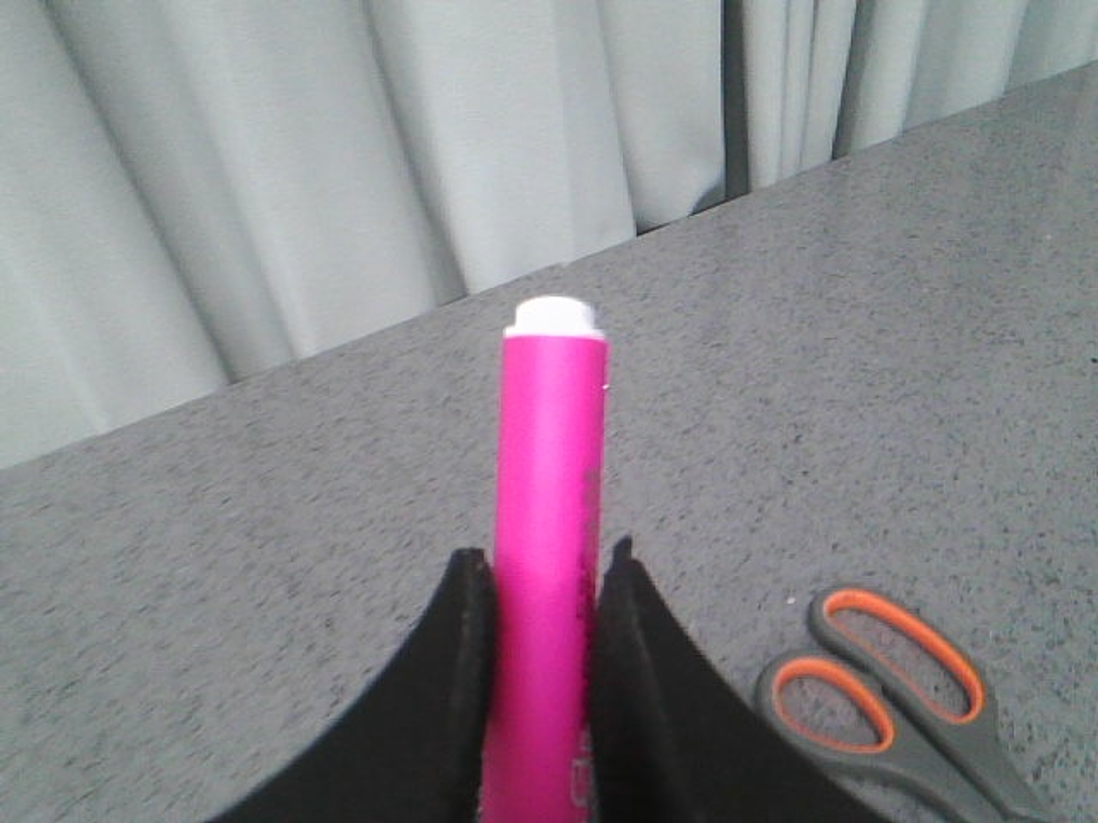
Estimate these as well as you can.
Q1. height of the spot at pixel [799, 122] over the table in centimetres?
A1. 3.6 cm

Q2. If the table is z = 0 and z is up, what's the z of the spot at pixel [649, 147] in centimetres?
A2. 4.3 cm

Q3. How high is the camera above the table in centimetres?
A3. 30.3 cm

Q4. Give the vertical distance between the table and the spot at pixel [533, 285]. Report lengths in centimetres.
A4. 0.0 cm

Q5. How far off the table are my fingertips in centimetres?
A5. 20.3 cm

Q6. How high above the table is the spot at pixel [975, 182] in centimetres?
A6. 0.0 cm

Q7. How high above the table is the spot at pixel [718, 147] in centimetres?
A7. 2.4 cm

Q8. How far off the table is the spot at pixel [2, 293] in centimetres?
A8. 9.2 cm

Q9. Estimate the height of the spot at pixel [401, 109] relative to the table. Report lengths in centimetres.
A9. 11.7 cm

